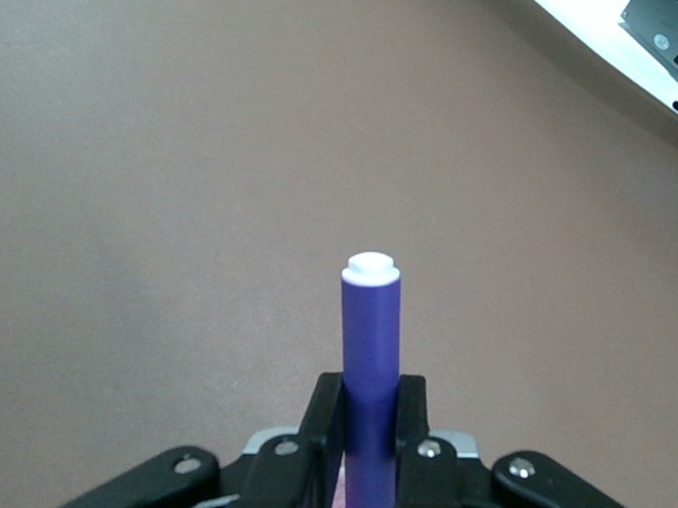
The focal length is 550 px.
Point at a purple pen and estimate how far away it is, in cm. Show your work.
Pixel: (370, 279)
Endpoints: (347, 393), (397, 393)
Apparent span = 397 - 347 = 50 px
True span ~ 1.3 cm
Distance = focal length * true span / apparent span = 550 * 1.3 / 50 = 14.3 cm
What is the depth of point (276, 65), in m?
0.407
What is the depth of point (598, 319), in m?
0.344
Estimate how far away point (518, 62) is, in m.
0.475
